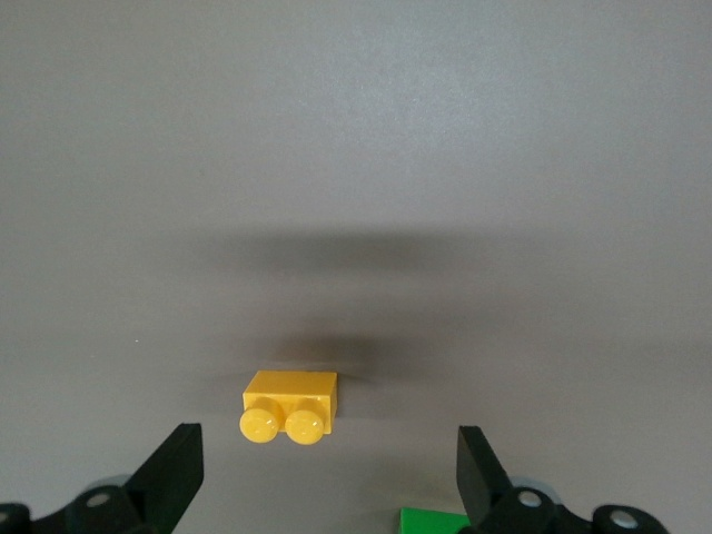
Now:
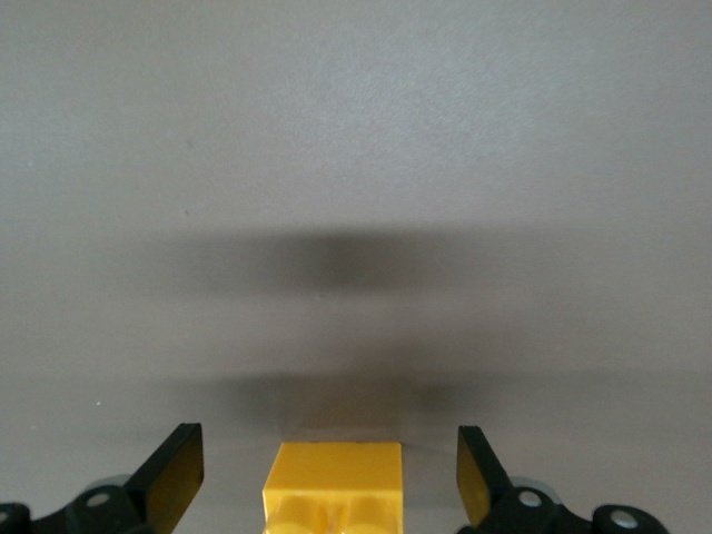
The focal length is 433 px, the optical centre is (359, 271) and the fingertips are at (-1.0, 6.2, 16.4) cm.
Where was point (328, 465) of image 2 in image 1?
[287, 382]
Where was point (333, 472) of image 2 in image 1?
[289, 385]
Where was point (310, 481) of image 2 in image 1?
[274, 389]
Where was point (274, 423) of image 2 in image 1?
[254, 356]
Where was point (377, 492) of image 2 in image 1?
[315, 396]
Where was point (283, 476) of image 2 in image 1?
[257, 387]
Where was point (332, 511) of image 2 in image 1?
[286, 405]
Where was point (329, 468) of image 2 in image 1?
[287, 383]
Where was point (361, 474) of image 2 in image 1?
[307, 386]
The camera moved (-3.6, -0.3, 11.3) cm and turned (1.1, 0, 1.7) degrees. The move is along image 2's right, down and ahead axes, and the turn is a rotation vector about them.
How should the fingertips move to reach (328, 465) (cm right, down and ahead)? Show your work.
Same point in image 1: (287, 382)
Lens distortion: small
With the camera's turn undone = (287, 382) rotated by (-1.1, 0, -1.7) degrees = (290, 393)
Parallax in y = 393 - 465 = -72 px
Pixels from centre = 393 - 271 = 122 px
Depth = (focal length × move down - pixels from centre × move ahead) / parallax = (433 × (-0.3) - 122 × 11.3) / (-72) = (-129.9 - 1378.6) / (-72) = -1508.5 / (-72) = 21.0 cm
Right of the camera = (x - centre x) × depth / focal length = (328 - 359) × 21.0 / 433 = -1.5 cm
Down from the camera = (y - centre y) × depth / focal length = (465 - 271) × 21.0 / 433 = 9.4 cm
From the fingertips = (right, down, depth) - fingertips = (-1.5, 9.4, 21.0) - (-1.0, 6.2, 16.4) = (-0.5, 3.2, 4.6) cm
Between the fingers? no
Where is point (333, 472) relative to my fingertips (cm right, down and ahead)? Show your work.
Same point in image 1: (289, 385)
Lens distortion: small
With the camera's turn undone = (289, 385) rotated by (-1.1, 0, -1.7) degrees = (292, 396)
Parallax in y = 396 - 472 = -76 px
Pixels from centre = 396 - 271 = 125 px
Depth = (focal length × move down - pixels from centre × move ahead) / parallax = (433 × (-0.3) - 125 × 11.3) / (-76) = (-129.9 - 1412.5) / (-76) = -1542.4 / (-76) = 20.3 cm
Right of the camera = (x - centre x) × depth / focal length = (333 - 359) × 20.3 / 433 = -1.2 cm
Down from the camera = (y - centre y) × depth / focal length = (472 - 271) × 20.3 / 433 = 9.4 cm
From the fingertips = (right, down, depth) - fingertips = (-1.2, 9.4, 20.3) - (-1.0, 6.2, 16.4) = (-0.2, 3.2, 3.9) cm
Between the fingers? no
